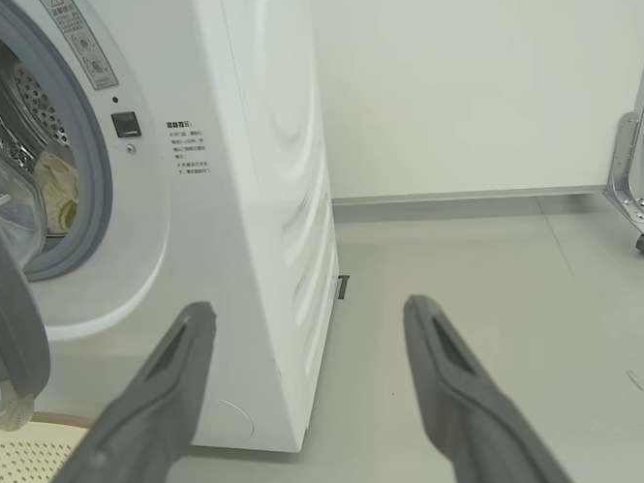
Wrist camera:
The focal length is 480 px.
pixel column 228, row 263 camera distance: 0.46 meters.
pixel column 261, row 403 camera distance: 0.57 meters.
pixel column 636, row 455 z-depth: 0.59 meters.
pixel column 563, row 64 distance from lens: 0.93 meters.
